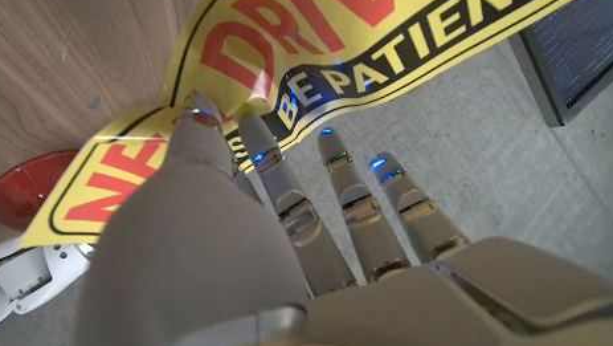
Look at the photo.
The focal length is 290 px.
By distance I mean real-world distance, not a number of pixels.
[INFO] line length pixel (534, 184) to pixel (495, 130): 0.271 metres
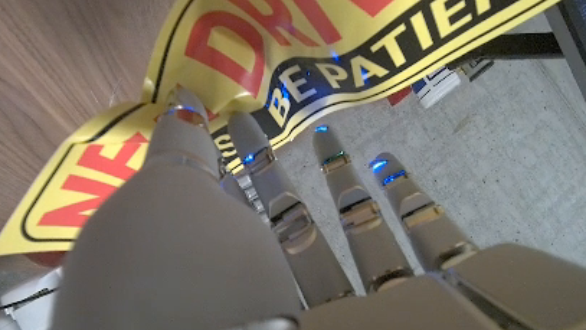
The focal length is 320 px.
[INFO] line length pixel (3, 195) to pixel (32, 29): 0.207 metres
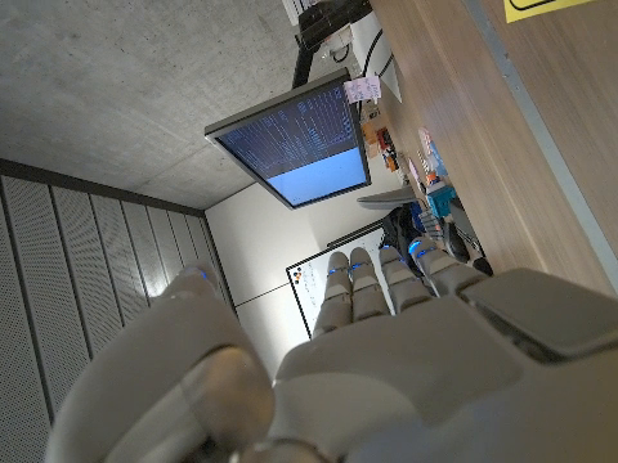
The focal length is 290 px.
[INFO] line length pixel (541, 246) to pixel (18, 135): 1.818 metres
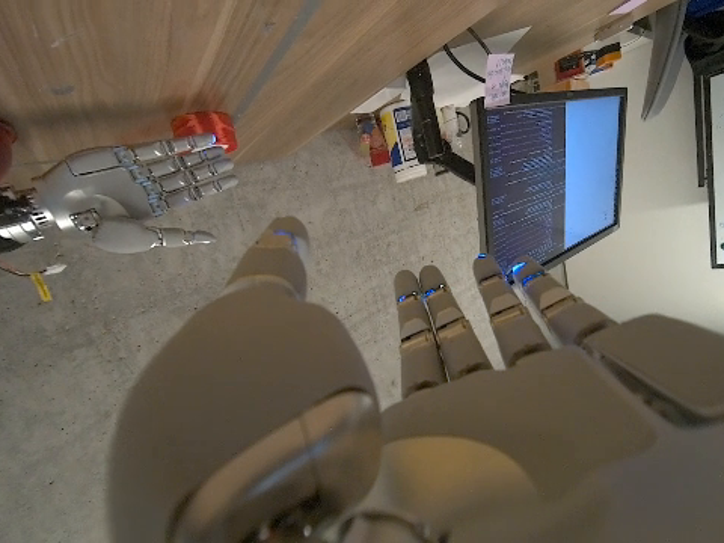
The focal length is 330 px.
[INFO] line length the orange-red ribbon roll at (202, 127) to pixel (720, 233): 2.000 metres
